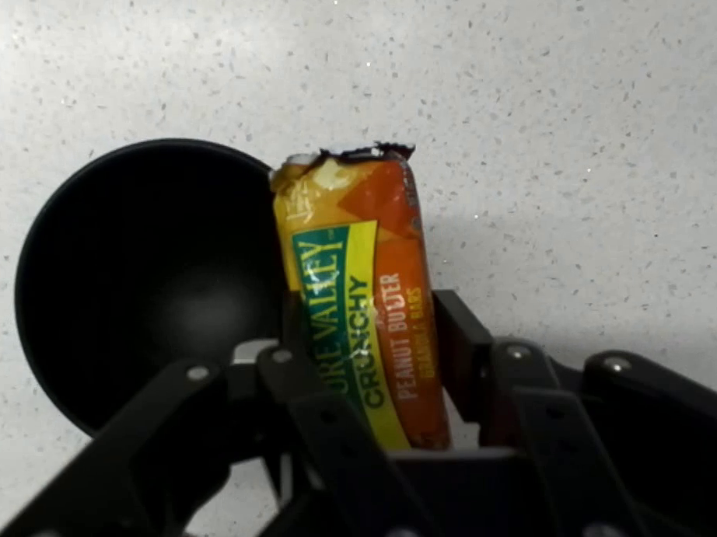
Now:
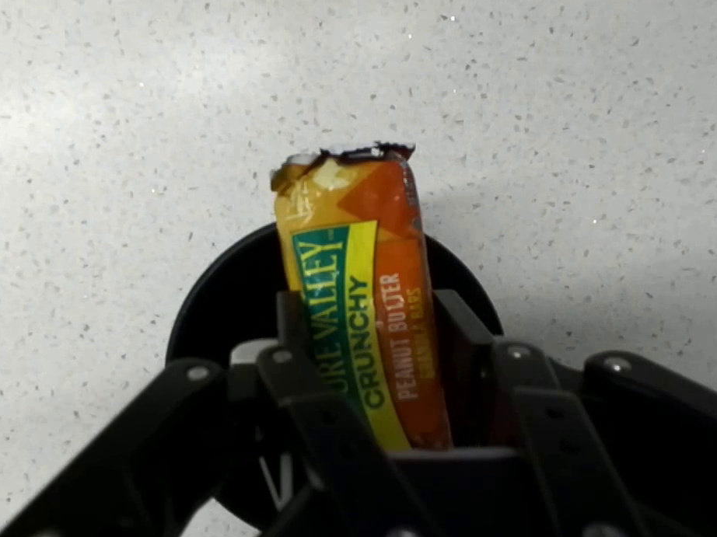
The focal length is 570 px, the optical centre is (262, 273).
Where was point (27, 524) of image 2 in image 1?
on the gripper
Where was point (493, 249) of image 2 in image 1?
hidden
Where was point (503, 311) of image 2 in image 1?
hidden
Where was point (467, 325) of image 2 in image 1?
on the gripper
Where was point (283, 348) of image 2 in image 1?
on the gripper
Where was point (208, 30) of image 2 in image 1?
out of view
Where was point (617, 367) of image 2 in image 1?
on the gripper
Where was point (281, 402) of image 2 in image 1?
on the gripper
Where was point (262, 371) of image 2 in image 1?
on the gripper
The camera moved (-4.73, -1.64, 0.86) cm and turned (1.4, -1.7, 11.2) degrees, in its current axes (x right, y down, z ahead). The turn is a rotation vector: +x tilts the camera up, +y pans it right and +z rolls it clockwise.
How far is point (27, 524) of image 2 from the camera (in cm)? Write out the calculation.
Same point in image 1: it moves with the camera, so can't triangulate
Estimated depth ≈ 8.3 cm
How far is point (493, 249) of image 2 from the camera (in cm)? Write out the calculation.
Same point in image 1: hidden, so can't triangulate
Estimated depth ≈ 25.8 cm
